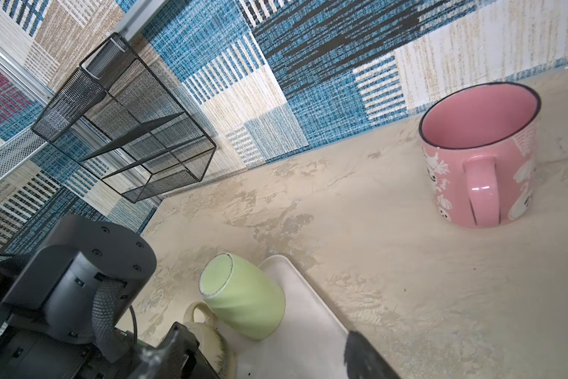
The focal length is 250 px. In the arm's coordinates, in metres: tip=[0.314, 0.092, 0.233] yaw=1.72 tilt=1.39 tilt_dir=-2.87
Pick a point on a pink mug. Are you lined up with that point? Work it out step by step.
Pink mug: at (480, 155)
Where the gripper would land if it went straight down: below the image
Gap right in the image ≈ 0.154 m
Gap up in the image ≈ 0.147 m
Image right, in the arm's axes = (cos(yaw), sin(yaw)) = (cos(1.72), sin(1.72)) = (-0.149, 0.989)
Image up, in the arm's axes = (-sin(yaw), cos(yaw)) = (-0.989, -0.149)
Move = gap right × image right + gap up × image up = 0.154 × (-0.149, 0.989) + 0.147 × (-0.989, -0.149) = (-0.168, 0.130) m
New position = tip + move = (0.314, 0.092) + (-0.168, 0.130) = (0.146, 0.222) m
Length of the move = √((-0.168)² + 0.130²) = 0.212 m
Lined up (within 0.02 m)? 0.212 ≥ 0.02, so no
